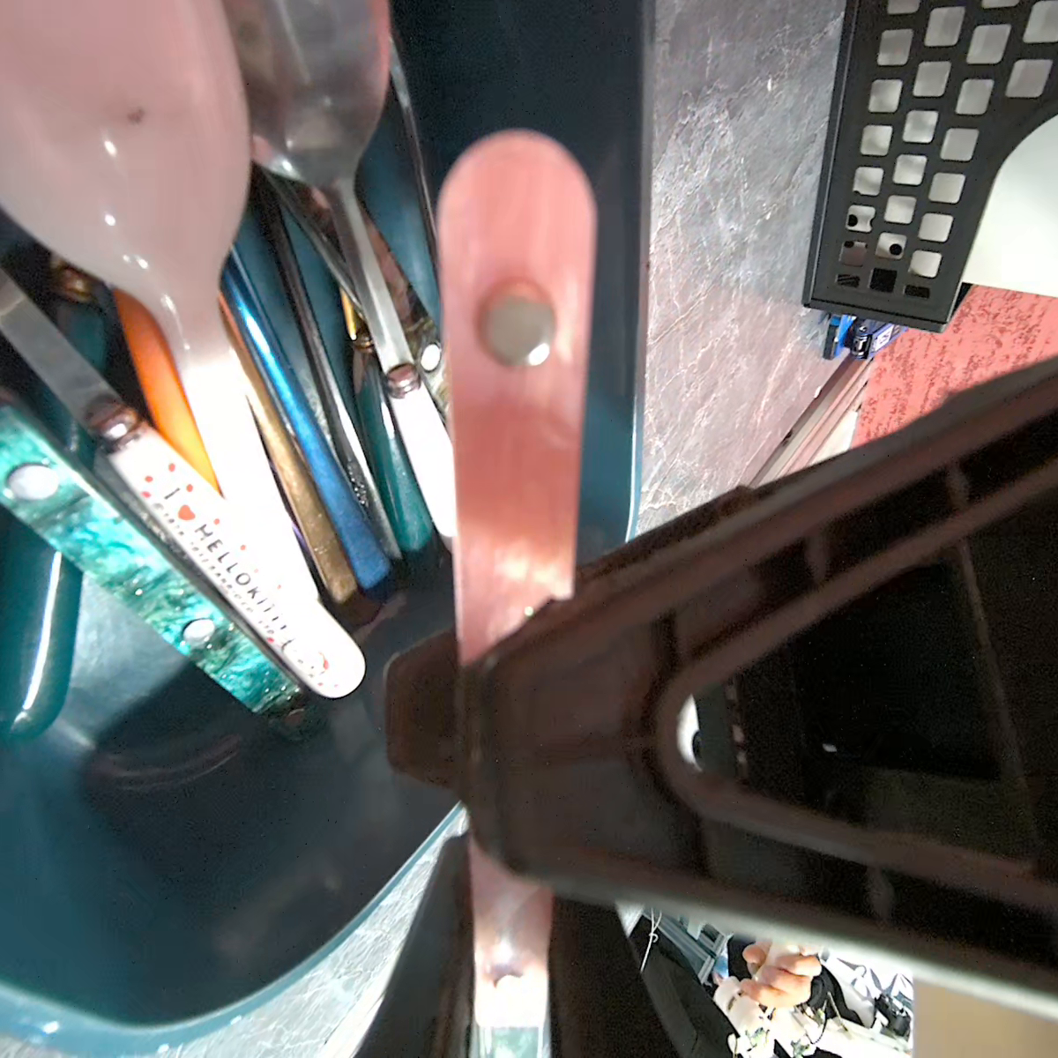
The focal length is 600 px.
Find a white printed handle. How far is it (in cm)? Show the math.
Location: (289, 622)
Opposite edges: (129, 439), (352, 690)
Size in pixels = sqrt((352 - 129)^2 + (690 - 439)^2) = 336 px
Real size: about 7.9 cm
Depth = focal length * real size / size in pixels = 600 * 7.9 / 336 = 14.1 cm
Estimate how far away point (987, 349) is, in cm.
57.4
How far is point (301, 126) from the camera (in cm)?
9.9
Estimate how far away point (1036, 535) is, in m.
0.06
